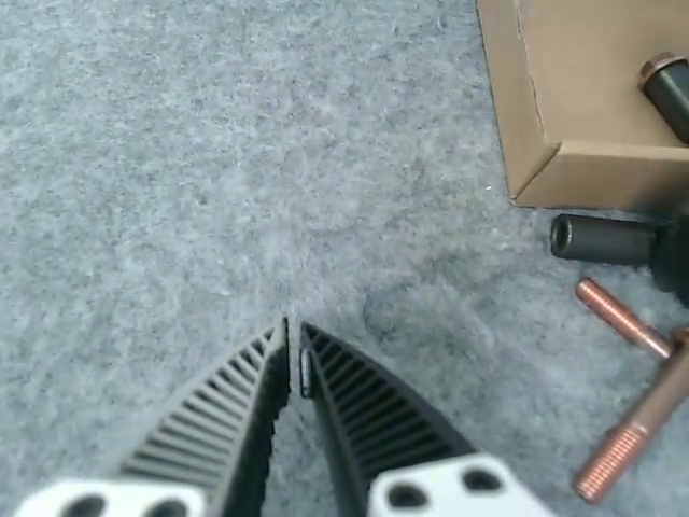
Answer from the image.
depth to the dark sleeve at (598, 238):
18.5 cm
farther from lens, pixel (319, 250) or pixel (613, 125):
pixel (613, 125)
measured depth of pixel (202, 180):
20.3 cm
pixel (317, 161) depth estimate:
21.0 cm
